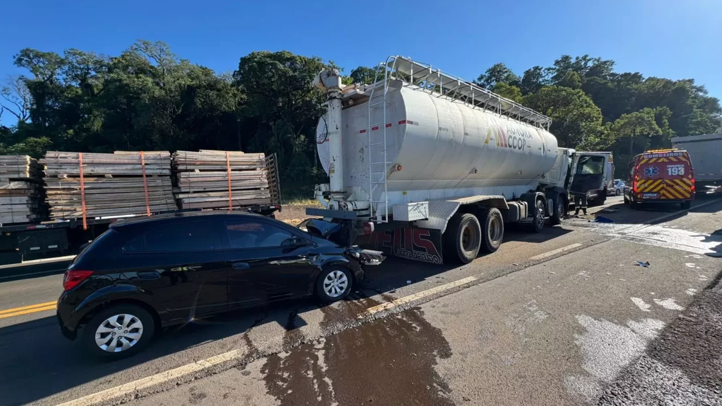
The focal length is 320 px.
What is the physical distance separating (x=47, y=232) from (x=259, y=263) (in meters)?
5.96

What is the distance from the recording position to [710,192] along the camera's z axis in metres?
19.8

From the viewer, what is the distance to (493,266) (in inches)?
245

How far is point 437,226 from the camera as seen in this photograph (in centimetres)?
616

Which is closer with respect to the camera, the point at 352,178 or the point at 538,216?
the point at 352,178

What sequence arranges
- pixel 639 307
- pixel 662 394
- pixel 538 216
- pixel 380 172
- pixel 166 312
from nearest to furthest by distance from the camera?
pixel 662 394 < pixel 166 312 < pixel 639 307 < pixel 380 172 < pixel 538 216

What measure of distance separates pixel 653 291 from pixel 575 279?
99 cm

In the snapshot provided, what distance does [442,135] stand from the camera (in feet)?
20.2

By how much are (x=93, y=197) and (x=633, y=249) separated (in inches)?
485

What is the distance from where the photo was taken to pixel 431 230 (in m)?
6.32

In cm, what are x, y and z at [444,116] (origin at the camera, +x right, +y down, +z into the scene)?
(164, -171, 626)

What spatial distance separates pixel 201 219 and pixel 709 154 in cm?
2666

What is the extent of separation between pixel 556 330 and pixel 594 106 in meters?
36.1

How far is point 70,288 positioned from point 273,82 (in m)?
27.6

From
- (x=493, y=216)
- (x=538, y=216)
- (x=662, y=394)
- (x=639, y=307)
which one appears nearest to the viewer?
(x=662, y=394)

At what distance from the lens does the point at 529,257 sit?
684 cm

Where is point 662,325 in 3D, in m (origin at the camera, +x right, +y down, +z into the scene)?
(3.53, 1.44, 3.73)

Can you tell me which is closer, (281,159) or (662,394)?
(662,394)

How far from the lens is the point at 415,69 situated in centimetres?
622

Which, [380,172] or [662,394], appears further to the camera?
[380,172]

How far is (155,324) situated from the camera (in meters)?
3.47

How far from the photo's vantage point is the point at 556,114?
1167 inches

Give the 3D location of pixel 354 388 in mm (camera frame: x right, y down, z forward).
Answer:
(-56, 1577, 2697)
